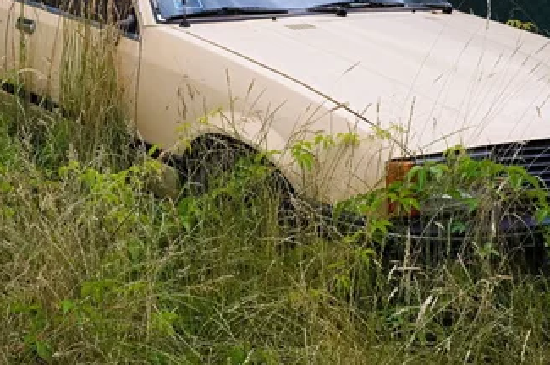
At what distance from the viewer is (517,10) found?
24.6 feet

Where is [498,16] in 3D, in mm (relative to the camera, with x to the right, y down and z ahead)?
(1382, -1033, 7622)

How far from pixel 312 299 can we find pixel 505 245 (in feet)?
2.49

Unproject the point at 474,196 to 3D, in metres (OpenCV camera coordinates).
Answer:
(0.62, 0.04, 3.85)

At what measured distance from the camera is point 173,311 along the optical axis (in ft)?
11.8

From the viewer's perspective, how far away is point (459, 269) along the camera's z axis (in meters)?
3.84

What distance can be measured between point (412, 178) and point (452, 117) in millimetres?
391

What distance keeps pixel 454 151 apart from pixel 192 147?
107cm

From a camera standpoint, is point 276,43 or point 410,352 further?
point 276,43

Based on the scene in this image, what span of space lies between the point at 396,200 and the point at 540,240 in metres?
0.56

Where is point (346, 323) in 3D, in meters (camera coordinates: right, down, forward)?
(0.20, 0.40, 3.50)

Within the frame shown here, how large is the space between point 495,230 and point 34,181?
156cm

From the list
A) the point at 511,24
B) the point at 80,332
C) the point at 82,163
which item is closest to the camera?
the point at 80,332

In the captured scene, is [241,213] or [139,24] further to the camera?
[139,24]

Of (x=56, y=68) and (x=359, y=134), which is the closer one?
(x=359, y=134)

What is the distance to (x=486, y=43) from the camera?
501 cm

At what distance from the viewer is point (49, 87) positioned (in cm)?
526

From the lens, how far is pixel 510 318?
3.61 m

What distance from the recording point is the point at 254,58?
178 inches

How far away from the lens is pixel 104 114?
496 centimetres

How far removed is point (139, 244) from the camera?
3.82m

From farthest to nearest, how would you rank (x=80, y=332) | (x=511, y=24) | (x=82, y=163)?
(x=511, y=24) > (x=82, y=163) > (x=80, y=332)

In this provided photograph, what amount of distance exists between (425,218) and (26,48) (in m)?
2.33
